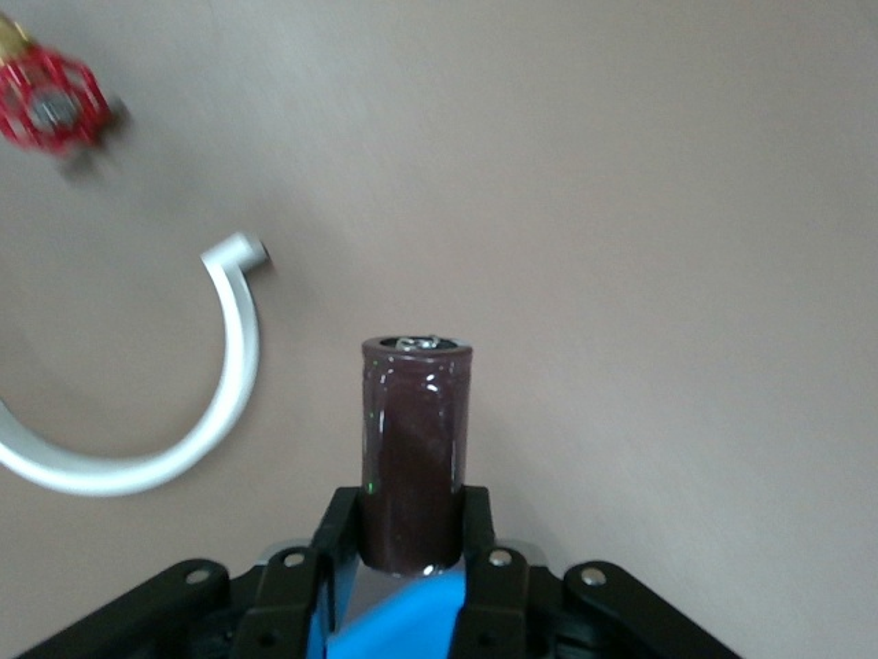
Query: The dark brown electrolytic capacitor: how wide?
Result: ~1.1 inches
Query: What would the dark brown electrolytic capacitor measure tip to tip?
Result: ~2.6 inches
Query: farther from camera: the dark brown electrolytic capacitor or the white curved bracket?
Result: the white curved bracket
